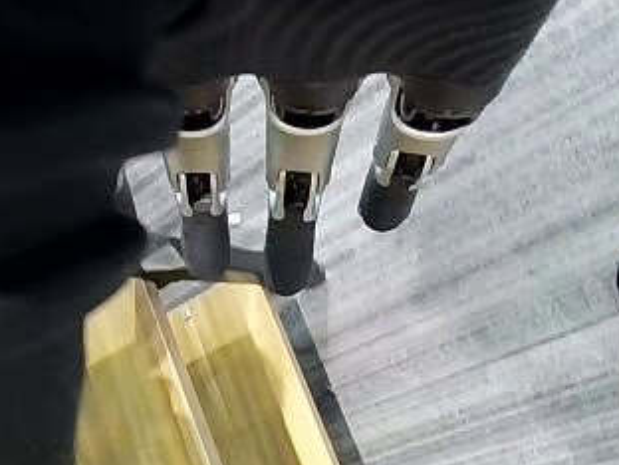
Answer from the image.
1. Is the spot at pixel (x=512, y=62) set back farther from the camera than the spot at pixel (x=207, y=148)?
No.
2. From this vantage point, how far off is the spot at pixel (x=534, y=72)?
55.4 centimetres.
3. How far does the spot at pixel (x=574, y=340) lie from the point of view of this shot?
52.0 centimetres.
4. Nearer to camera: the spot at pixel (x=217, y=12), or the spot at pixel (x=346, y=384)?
The spot at pixel (x=217, y=12).
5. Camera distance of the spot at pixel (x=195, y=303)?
55.1 centimetres.
